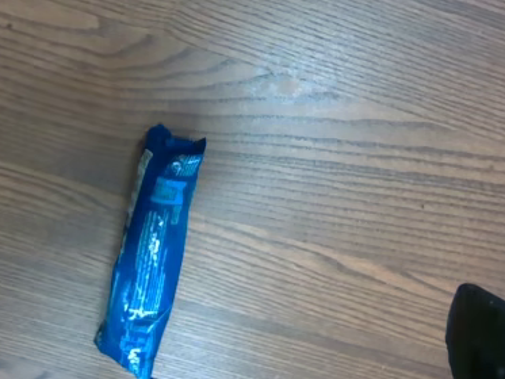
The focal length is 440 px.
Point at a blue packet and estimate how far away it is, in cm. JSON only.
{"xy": [148, 265], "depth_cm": 30.8}
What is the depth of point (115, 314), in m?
0.316
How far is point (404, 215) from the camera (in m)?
0.353
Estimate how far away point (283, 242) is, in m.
0.352
